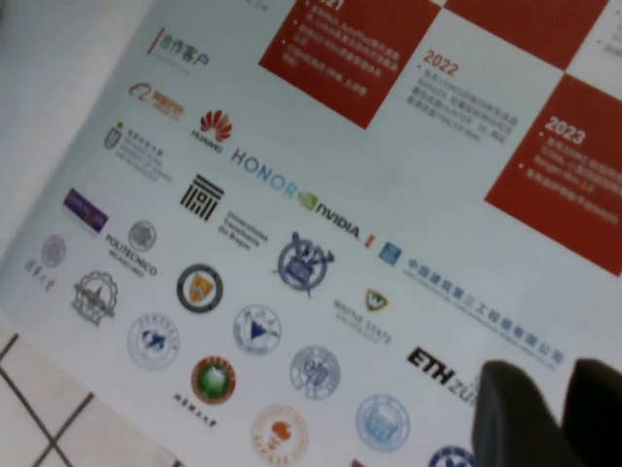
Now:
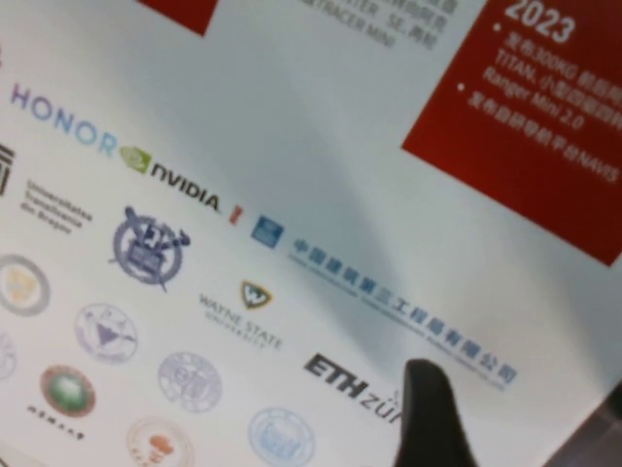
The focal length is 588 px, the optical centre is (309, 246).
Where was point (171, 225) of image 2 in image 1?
[323, 246]
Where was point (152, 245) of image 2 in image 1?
[306, 261]
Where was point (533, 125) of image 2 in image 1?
[564, 189]
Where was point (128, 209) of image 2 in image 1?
[295, 234]
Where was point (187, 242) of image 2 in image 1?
[331, 259]
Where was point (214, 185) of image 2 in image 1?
[357, 219]
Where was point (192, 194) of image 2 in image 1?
[342, 225]
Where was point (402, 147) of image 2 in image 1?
[485, 199]
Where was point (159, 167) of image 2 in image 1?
[322, 206]
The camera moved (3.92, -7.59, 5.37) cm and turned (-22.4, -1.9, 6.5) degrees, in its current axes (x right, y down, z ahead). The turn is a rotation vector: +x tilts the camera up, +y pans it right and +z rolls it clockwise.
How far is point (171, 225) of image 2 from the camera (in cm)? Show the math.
Same point in image 1: (323, 246)
Lens distortion: small
With the camera's turn undone = (323, 246) rotated by (22.4, 1.9, -6.5) degrees = (331, 1)
Shift in y = 1 - 225 = -224 px
Pixels from centre = 1 - 246 = -245 px
Depth = (focal length × move down - pixels from centre × move ahead) / shift = (588 × (-7.59) - (-245) × 5.37) / (-224) = (-4462.92 - (-1315.65)) / (-224) = -3147.27 / (-224) = 14.1 cm
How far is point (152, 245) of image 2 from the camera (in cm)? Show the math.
Same point in image 1: (306, 261)
Lens distortion: small
With the camera's turn undone = (306, 261) rotated by (22.4, 1.9, -6.5) degrees = (314, 21)
Shift in y = 21 - 245 = -224 px
Pixels from centre = 21 - 246 = -225 px
Depth = (focal length × move down - pixels from centre × move ahead) / shift = (588 × (-7.59) - (-225) × 5.37) / (-224) = (-4462.92 - (-1208.25)) / (-224) = -3254.67 / (-224) = 14.5 cm
